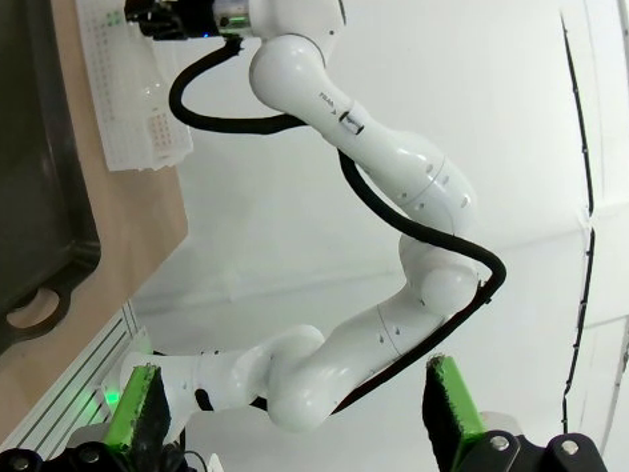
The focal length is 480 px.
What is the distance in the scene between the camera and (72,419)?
2.133 ft

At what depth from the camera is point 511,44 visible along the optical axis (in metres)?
1.328

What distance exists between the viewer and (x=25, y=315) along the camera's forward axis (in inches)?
16.08

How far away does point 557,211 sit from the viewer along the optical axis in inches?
59.06

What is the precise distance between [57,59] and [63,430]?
527 millimetres

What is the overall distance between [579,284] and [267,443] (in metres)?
1.331

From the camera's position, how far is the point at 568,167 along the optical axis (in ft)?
4.738

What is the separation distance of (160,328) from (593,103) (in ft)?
5.768

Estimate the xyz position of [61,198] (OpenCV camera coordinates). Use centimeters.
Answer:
(-29.3, -4.4, 50.8)

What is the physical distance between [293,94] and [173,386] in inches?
23.29

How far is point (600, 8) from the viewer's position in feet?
4.128

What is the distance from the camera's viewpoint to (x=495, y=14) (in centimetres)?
130.0

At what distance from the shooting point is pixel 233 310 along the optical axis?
5.714ft

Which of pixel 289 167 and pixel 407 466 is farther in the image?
pixel 407 466

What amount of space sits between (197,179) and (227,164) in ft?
0.379

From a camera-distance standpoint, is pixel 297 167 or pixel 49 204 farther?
pixel 297 167

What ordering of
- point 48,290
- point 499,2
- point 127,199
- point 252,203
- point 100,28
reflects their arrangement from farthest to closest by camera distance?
1. point 252,203
2. point 499,2
3. point 127,199
4. point 100,28
5. point 48,290

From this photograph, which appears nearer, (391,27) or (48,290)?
(48,290)

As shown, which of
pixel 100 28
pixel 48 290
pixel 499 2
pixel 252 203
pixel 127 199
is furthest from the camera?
pixel 252 203

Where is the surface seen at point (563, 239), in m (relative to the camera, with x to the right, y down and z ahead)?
(0.862, 0.015, 1.525)

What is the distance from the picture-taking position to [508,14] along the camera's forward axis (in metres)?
1.297

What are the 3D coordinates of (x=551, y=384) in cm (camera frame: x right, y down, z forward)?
(96.8, 60.2, 174.4)

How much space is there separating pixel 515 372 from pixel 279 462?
1004 millimetres
